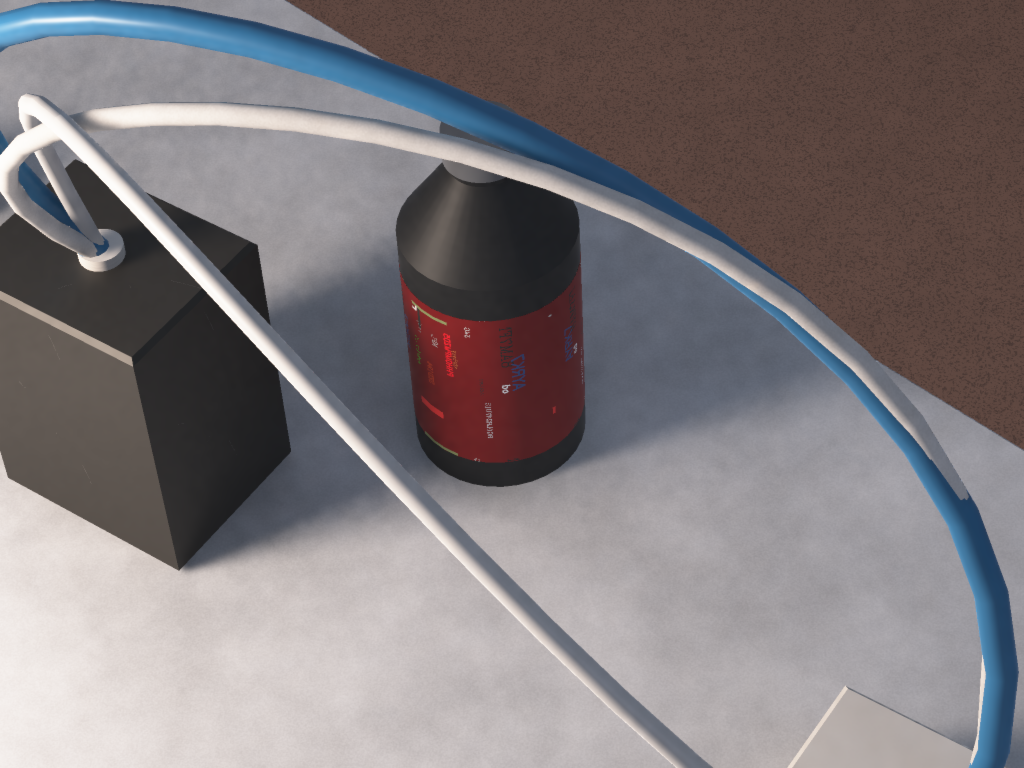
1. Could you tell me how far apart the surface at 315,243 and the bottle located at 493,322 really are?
It's about 18.9 centimetres.
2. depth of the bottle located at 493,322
94.3 centimetres from the camera.
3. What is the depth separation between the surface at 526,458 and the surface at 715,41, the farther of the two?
The surface at 715,41 sits 112.6 centimetres further back.
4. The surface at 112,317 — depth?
That's 91.6 centimetres.
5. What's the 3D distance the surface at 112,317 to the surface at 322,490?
My estimate is 13.8 centimetres.
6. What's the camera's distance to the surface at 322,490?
101.6 centimetres or so.
